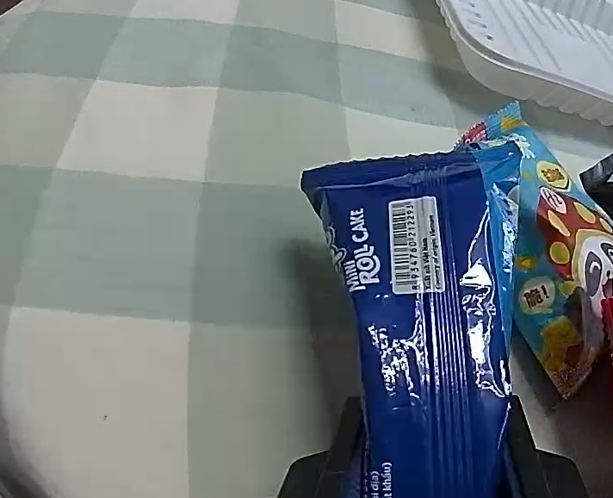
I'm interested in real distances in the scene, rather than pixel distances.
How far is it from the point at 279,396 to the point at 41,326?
0.072m

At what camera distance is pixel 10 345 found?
13.4cm

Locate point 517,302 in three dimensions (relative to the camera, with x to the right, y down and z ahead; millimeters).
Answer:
(64, 16, 154)

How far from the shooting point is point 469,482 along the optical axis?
0.094 m

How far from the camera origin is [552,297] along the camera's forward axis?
0.482 ft

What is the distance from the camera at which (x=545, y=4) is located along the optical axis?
0.373 m

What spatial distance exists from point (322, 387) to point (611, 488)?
94 mm

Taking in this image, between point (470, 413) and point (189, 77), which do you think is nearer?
point (470, 413)

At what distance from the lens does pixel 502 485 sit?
9.2 centimetres

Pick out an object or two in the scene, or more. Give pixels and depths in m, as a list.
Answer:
- green checked tablecloth (147,115): 0.201 m
- light blue panda packet (560,287): 0.146 m
- blue roll cake packet (423,347): 0.109 m

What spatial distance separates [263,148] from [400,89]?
8.5cm

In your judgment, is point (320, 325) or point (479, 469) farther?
point (320, 325)

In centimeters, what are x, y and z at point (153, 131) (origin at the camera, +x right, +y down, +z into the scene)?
(-6.0, -4.4, 19.6)

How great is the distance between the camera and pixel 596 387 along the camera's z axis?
0.503 feet

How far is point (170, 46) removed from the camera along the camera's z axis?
232 millimetres

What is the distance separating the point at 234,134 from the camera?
0.661ft

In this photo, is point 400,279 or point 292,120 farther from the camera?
point 292,120

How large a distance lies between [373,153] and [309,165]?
29 millimetres
